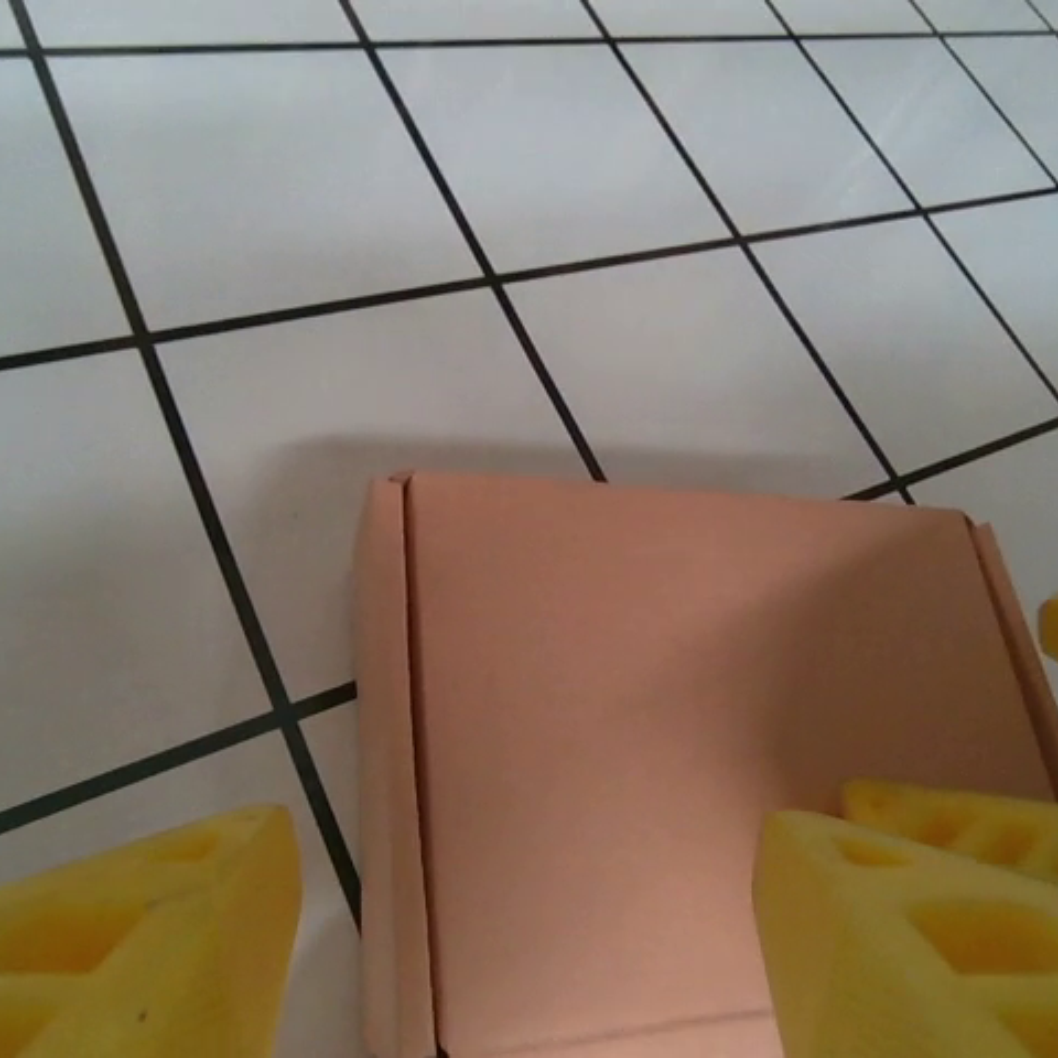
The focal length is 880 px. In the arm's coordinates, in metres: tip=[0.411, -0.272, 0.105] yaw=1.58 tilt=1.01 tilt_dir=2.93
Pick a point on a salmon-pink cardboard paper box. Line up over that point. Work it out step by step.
Salmon-pink cardboard paper box: pixel (609, 673)
Where the gripper would land: (416, 903)
Gap right in the image ≈ 0.034 m
Gap up in the image ≈ 0.042 m
Image right, in the arm's axes = (cos(yaw), sin(yaw)) = (cos(1.58), sin(1.58)) = (-0.009, 1.000)
Image up, in the arm's axes = (-sin(yaw), cos(yaw)) = (-1.000, -0.009)
Move = gap right × image right + gap up × image up = 0.034 × (-0.009, 1.000) + 0.042 × (-1.000, -0.009) = (-0.042, 0.034) m
New position = tip + move = (0.411, -0.272) + (-0.042, 0.034) = (0.369, -0.238) m
Distance to move = √((-0.042)² + 0.034²) = 0.054 m
Already lined up (within 0.02 m)? 0.054 ≥ 0.02, so no
